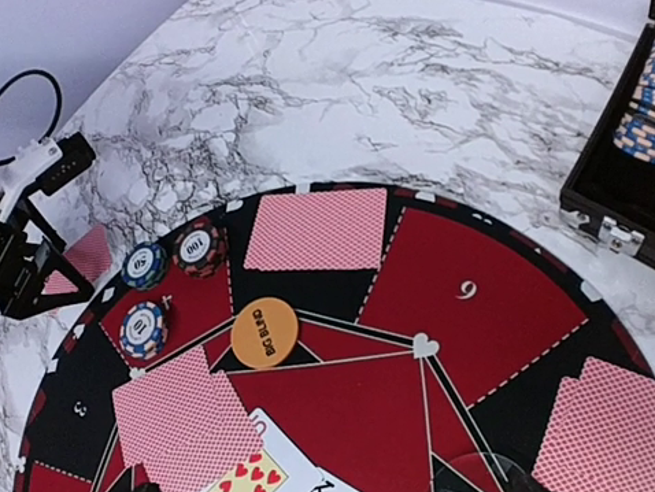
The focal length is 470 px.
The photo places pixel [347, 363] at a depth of 28.0 cm.
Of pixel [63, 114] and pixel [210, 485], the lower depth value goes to pixel [210, 485].
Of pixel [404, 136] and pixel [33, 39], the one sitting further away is pixel [33, 39].
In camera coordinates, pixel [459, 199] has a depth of 31.4 cm.
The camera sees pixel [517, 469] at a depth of 21.5 cm.
